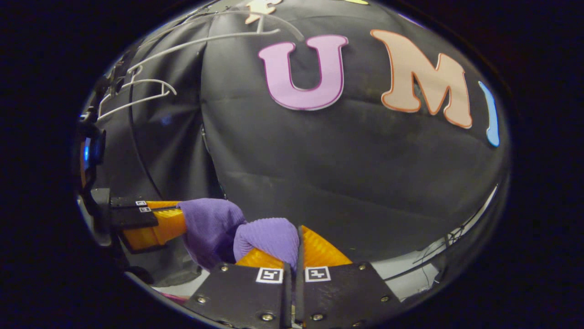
the spot at pixel (x=330, y=178) z distance from camera (mm) = 486
depth excess of the spot at pixel (x=222, y=130) over the spot at pixel (x=345, y=73) (mm) = 241
the spot at pixel (x=379, y=162) z-depth (mm) = 391
lens-to-spot at pixel (x=319, y=231) distance (mm) = 626
